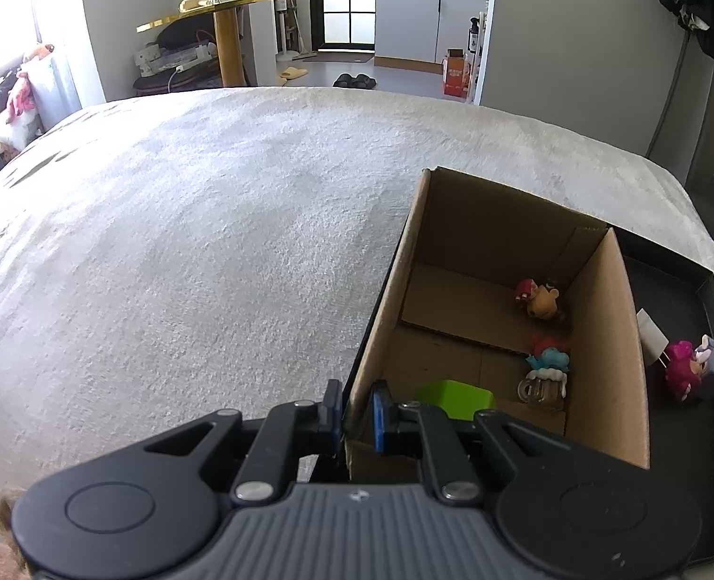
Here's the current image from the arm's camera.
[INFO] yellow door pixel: No yellow door in view
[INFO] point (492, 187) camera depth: 21.0 cm
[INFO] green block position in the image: (457, 400)
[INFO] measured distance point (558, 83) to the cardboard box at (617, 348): 147.4 cm
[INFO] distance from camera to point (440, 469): 6.4 cm
